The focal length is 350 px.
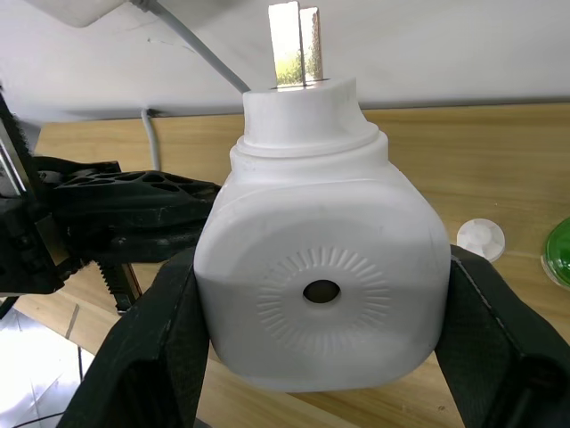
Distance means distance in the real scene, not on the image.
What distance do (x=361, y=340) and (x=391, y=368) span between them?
0.011 meters

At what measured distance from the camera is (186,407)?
0.229 feet

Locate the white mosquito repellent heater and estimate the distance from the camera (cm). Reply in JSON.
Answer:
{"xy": [321, 282], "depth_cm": 7.7}

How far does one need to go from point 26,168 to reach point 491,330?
141 mm

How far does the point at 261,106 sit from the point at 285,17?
0.018m

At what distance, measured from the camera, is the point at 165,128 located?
493 mm

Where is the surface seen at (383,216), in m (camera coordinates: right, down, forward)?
(0.020, 0.000, 0.068)

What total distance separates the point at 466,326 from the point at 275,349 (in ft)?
0.141

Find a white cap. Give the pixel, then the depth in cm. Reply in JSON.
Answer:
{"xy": [481, 239], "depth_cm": 27.4}

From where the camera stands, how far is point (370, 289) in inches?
2.96

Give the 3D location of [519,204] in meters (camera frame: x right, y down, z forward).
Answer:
(0.190, -0.010, 0.274)

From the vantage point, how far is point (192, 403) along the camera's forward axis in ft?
0.244

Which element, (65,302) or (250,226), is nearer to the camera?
(250,226)

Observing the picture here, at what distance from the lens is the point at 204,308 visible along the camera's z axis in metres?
0.082

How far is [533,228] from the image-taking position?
0.267 m

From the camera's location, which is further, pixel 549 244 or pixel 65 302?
pixel 65 302

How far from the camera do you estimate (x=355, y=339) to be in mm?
82

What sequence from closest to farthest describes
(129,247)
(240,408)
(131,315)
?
1. (131,315)
2. (129,247)
3. (240,408)

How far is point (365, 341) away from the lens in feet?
0.269
